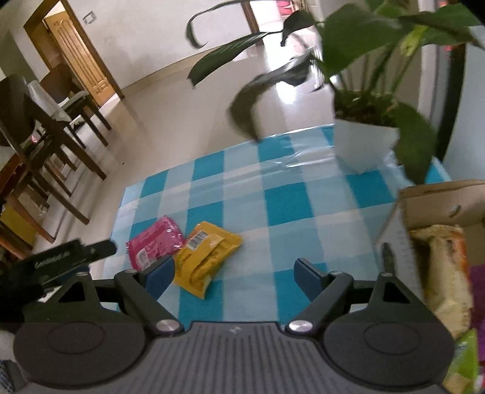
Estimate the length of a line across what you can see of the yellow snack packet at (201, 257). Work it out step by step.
Real size ≈ 8.4 cm
Edges: (181, 287), (221, 228)
Apparent size = √((221 - 181)² + (287 - 228)²) = 71 px
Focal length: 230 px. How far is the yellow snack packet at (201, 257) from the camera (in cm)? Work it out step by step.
Depth = focal length · real size / apparent size = 230 · 8.4 / 71 = 27.2 cm
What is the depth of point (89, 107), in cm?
145.4
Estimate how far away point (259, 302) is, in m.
0.211
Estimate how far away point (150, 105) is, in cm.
162.9
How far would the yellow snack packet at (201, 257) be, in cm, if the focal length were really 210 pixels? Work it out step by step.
Depth = focal length · real size / apparent size = 210 · 8.4 / 71 = 24.8 cm
